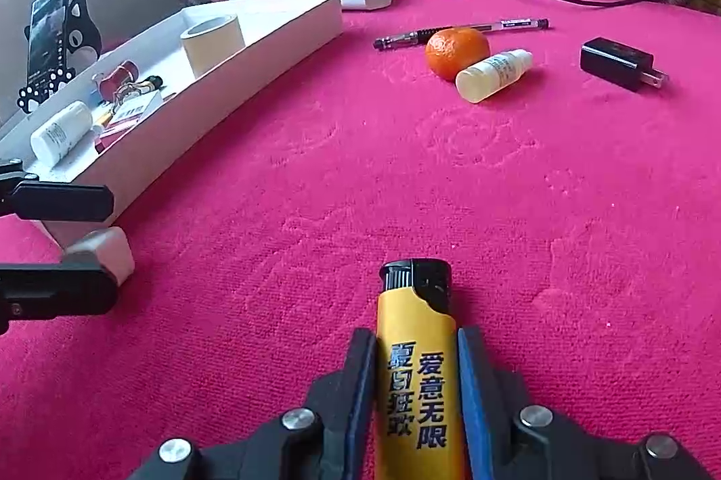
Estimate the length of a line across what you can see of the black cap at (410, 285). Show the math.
Physical size ≈ 2.2 cm
Edges: (382, 285), (450, 285)
Apparent size = 450 - 382 = 68 px
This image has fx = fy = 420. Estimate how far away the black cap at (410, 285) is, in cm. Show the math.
Depth = focal length · physical size / apparent size = 420 · 2.2 / 68 = 13.6 cm
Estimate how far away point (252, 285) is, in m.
0.157
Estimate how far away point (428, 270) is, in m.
0.134
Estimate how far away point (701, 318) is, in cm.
12.0
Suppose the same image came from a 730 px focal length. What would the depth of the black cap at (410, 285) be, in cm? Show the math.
Depth = focal length · physical size / apparent size = 730 · 2.2 / 68 = 23.6 cm
